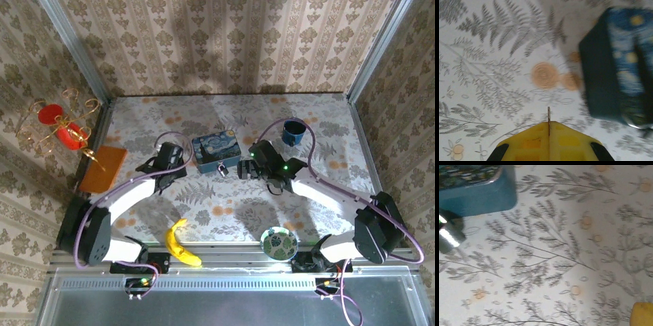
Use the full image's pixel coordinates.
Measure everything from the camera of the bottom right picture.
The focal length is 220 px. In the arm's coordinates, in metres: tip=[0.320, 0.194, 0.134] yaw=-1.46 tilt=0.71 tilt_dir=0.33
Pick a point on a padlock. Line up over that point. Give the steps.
Padlock: pixel (443, 232)
Going straight down, the gripper lands at: (545, 300)
Gap right in the picture ≈ -0.095 m
Gap up in the picture ≈ 0.066 m
Picture right, in the arm's axes = (cos(yaw), sin(yaw)) = (cos(-1.46), sin(-1.46)) = (0.111, -0.994)
Picture up, in the arm's axes = (-sin(yaw), cos(yaw)) = (0.994, 0.111)
Move = gap right · picture right + gap up · picture up = -0.095 · (0.111, -0.994) + 0.066 · (0.994, 0.111) = (0.055, 0.102) m
New position = tip + move = (0.320, 0.194) + (0.055, 0.102) = (0.375, 0.296) m
Length of the move = √(0.055² + 0.102²) = 0.116 m
Lined up to begin with (within 0.02 m)? 0.116 ≥ 0.02, so no
